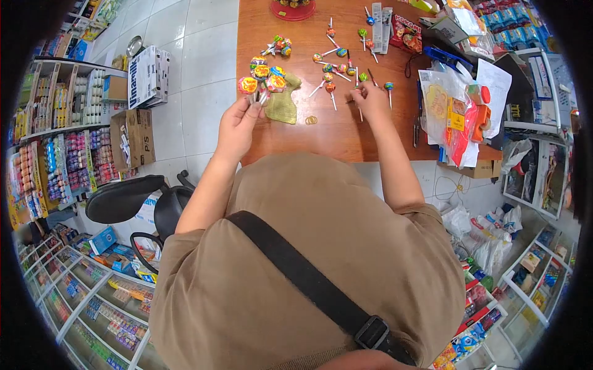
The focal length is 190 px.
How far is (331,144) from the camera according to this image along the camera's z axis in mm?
498

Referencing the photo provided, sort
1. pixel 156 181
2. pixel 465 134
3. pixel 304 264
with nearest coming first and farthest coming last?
1. pixel 304 264
2. pixel 465 134
3. pixel 156 181

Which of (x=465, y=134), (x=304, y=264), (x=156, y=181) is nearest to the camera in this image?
(x=304, y=264)

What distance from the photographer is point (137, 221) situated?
3.891 ft

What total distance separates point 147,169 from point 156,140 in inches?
10.18

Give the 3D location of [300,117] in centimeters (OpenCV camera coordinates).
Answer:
(0.7, -15.6, 48.8)

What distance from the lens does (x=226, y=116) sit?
265 mm

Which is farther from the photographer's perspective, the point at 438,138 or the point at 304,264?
the point at 438,138

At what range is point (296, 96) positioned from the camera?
18.76 inches

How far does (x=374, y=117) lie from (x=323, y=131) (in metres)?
0.148

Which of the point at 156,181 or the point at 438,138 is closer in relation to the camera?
the point at 438,138

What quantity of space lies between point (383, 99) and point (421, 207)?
25.2 cm

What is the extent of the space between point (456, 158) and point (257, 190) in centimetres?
53.2

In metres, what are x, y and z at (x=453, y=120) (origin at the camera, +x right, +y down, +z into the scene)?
(0.431, -0.155, 0.377)

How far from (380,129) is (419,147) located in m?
0.245

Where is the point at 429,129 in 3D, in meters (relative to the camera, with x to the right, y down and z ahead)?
(0.352, -0.124, 0.409)

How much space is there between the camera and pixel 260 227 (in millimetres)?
185

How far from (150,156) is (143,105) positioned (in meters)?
0.424

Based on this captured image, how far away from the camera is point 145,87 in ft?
3.009

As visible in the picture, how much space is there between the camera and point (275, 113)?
466mm

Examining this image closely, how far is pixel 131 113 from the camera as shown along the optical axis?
931 mm

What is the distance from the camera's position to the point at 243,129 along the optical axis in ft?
0.894

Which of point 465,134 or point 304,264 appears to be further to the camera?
point 465,134
